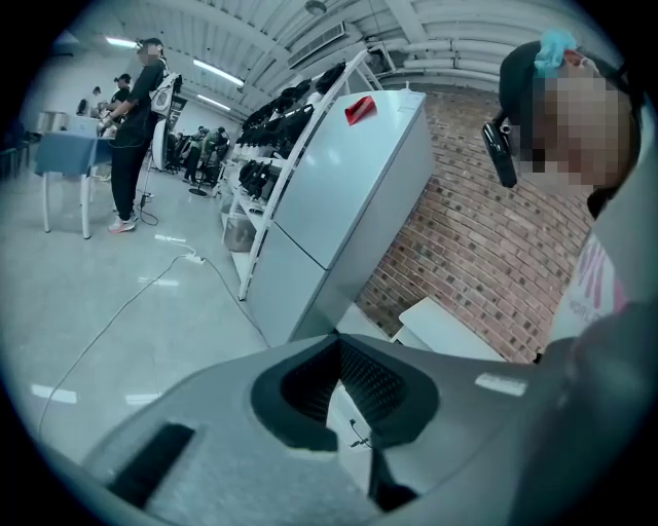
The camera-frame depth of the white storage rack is 1.05 m.
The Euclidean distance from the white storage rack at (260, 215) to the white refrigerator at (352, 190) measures 0.78 m.
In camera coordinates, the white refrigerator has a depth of 0.56 m.
